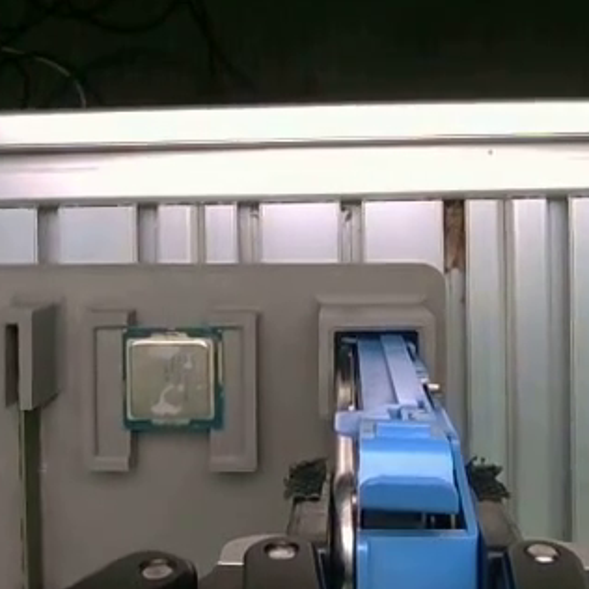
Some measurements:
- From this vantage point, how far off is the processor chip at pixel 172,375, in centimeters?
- I'd estimate 26.8 cm.
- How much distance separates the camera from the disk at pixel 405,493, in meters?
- It's roughly 0.132 m from the lens.
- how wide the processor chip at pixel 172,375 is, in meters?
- It's about 0.036 m across.
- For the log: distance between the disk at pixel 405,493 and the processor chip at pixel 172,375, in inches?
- I get 6.1 in.
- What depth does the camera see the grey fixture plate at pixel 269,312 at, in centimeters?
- It's 27.9 cm away.
